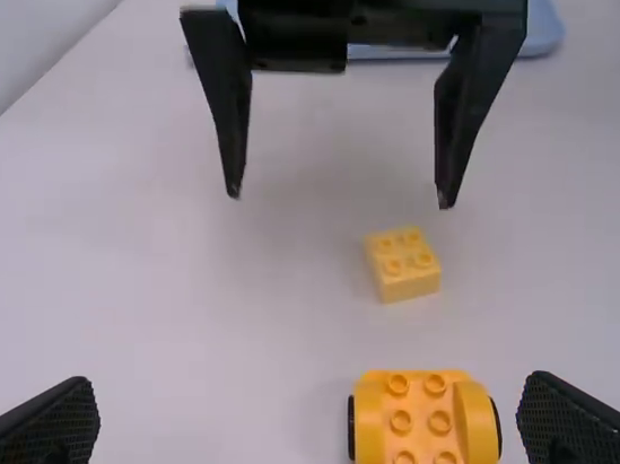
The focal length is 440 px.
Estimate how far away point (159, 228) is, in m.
0.310
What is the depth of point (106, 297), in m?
0.274
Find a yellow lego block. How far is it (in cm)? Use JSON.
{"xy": [405, 268], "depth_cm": 24.0}
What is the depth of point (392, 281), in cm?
23.6
